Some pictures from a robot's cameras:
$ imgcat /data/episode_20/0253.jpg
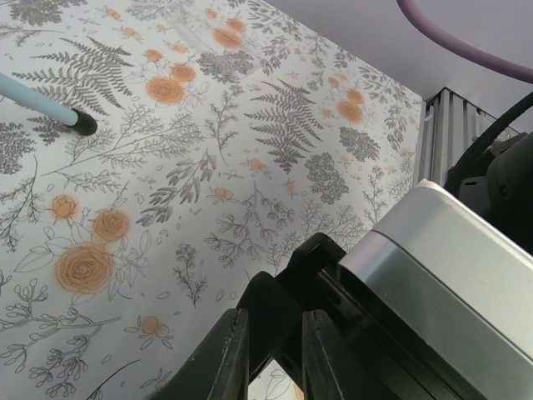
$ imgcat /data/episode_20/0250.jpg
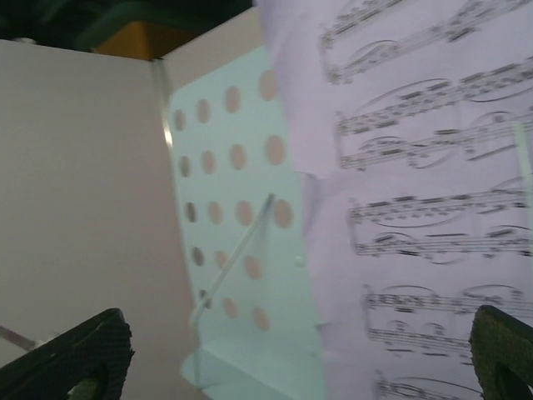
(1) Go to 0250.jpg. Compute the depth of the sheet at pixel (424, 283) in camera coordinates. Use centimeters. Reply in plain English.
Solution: About 16cm.
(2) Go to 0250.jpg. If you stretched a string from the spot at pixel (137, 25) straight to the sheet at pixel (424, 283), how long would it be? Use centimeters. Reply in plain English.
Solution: Somewhere around 319cm.
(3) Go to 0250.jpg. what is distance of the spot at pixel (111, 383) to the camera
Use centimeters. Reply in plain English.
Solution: The spot at pixel (111, 383) sits about 9cm away.
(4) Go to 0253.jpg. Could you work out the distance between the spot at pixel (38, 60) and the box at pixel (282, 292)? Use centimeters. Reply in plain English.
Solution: It's about 37cm.
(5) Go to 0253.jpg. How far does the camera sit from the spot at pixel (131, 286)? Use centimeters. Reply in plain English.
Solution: I'd say 28cm.
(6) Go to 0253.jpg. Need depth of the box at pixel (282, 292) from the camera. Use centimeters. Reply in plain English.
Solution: It's roughly 12cm from the lens.
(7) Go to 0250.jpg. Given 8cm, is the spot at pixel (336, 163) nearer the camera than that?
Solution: No
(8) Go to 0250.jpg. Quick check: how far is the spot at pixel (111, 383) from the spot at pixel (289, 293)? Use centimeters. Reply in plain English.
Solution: I get 17cm.
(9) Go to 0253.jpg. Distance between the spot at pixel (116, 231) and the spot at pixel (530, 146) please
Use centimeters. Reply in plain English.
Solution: ~28cm
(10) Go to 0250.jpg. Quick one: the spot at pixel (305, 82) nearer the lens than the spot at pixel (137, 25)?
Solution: Yes
